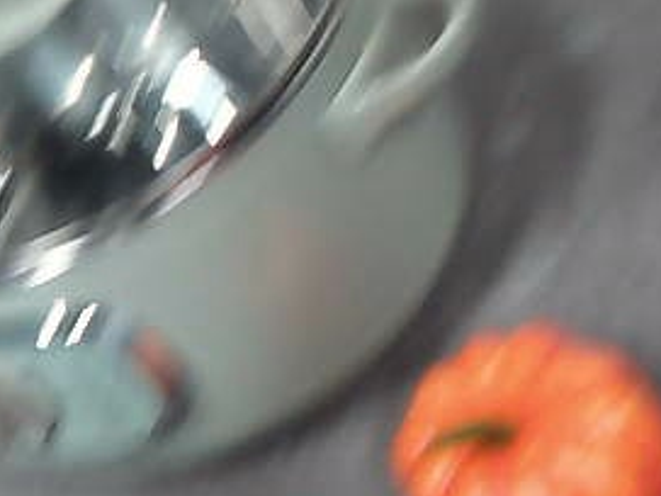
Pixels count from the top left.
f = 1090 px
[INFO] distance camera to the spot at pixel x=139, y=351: 35 cm
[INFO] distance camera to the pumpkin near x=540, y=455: 32 cm
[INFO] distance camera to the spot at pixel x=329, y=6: 36 cm
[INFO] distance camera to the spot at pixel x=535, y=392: 34 cm
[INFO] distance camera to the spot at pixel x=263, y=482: 42 cm
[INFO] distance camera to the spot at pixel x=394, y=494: 39 cm
